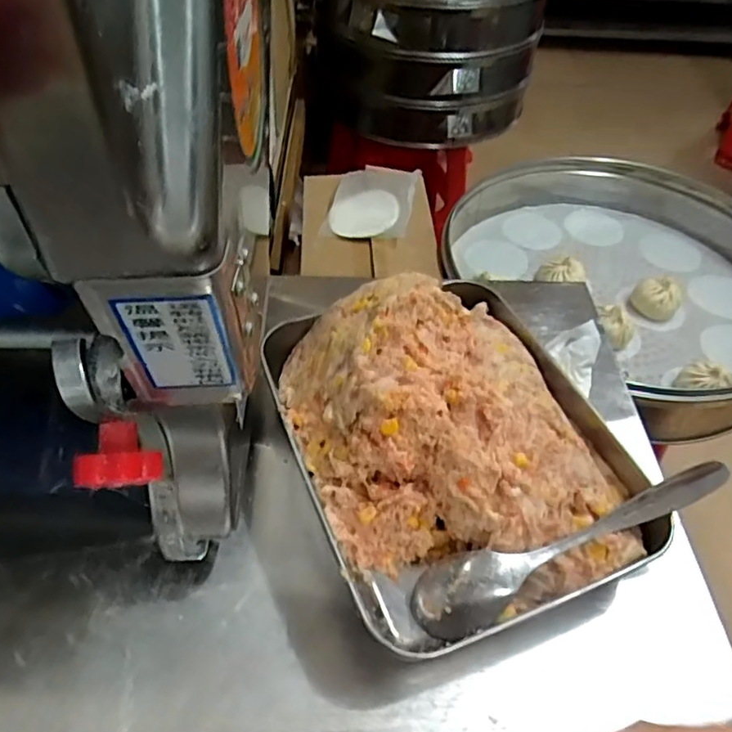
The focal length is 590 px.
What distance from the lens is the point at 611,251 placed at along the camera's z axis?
984 millimetres

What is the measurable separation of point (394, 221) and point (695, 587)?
0.600 metres

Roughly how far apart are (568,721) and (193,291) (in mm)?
334

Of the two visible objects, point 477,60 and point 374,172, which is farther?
point 477,60

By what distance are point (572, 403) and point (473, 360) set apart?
0.078 metres

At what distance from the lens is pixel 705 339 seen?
0.848 meters

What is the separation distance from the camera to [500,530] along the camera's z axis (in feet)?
1.115

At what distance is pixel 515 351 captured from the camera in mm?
414

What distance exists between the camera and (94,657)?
334 millimetres

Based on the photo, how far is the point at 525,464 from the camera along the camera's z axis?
349 millimetres

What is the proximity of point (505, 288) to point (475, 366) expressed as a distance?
161 millimetres

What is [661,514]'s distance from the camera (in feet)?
1.123

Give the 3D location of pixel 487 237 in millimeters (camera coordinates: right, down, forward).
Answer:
(203, -215, 985)

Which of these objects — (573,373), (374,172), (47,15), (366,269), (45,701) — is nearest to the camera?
(47,15)

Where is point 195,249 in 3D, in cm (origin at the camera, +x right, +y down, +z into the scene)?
(-5.2, -3.5, 18.0)

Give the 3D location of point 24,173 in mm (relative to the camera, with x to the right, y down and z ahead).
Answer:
(-89, -50, 156)

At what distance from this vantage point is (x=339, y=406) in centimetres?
36.1

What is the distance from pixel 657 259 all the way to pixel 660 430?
0.392 meters

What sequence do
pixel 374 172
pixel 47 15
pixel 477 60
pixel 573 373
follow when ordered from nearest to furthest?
pixel 47 15, pixel 573 373, pixel 374 172, pixel 477 60

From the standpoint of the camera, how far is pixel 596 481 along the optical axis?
359 mm

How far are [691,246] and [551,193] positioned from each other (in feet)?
0.826

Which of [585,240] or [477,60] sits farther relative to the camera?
[477,60]

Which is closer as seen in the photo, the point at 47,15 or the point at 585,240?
the point at 47,15
